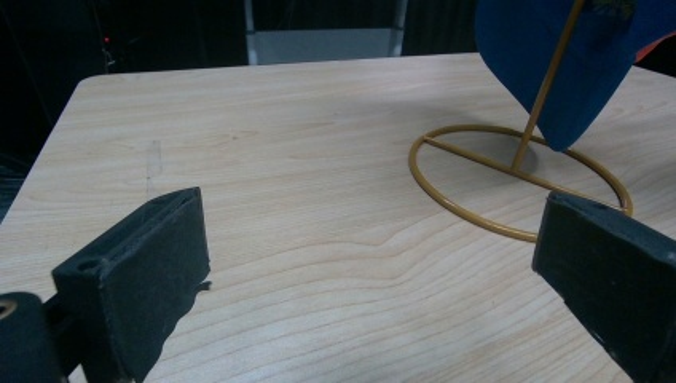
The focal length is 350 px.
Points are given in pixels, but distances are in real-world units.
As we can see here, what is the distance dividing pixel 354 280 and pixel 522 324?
0.08 metres

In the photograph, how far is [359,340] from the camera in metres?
0.15

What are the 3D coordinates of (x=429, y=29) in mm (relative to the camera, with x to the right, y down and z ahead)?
(621, -1103, 2340)

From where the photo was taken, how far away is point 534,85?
26.0cm

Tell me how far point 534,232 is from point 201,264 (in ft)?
0.67

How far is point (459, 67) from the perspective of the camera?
1.672 ft

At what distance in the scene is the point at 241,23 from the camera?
5.008 feet

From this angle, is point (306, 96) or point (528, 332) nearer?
point (528, 332)

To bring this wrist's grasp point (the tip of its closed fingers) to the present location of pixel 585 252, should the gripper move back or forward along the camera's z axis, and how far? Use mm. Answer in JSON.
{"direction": "back", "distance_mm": 39}

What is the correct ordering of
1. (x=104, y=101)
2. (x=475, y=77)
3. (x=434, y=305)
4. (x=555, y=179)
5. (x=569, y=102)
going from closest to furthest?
(x=434, y=305)
(x=569, y=102)
(x=555, y=179)
(x=104, y=101)
(x=475, y=77)

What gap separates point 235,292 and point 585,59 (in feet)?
0.83

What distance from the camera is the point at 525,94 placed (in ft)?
0.88

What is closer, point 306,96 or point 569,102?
point 569,102

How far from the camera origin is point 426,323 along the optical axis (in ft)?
0.53

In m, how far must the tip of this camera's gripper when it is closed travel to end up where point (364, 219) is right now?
0.11

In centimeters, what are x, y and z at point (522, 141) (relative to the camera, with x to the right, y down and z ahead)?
(13.8, -3.8, 25.8)

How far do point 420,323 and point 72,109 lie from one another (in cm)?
36.7

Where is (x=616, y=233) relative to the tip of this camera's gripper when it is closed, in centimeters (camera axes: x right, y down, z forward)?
(4.5, 0.1, -4.6)

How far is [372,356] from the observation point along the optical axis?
0.15 meters

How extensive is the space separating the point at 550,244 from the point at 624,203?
217mm

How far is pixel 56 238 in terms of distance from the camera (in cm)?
19.4

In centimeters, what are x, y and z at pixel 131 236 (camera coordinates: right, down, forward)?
(-4.0, 0.9, 6.6)

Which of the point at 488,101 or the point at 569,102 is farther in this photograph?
the point at 488,101

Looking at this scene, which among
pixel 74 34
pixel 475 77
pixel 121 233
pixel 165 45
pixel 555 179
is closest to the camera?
pixel 121 233

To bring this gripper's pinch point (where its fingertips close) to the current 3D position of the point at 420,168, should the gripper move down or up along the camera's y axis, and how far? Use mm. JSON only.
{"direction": "up", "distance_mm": 26}

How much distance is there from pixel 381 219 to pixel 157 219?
16.2 centimetres

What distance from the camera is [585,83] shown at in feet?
0.74
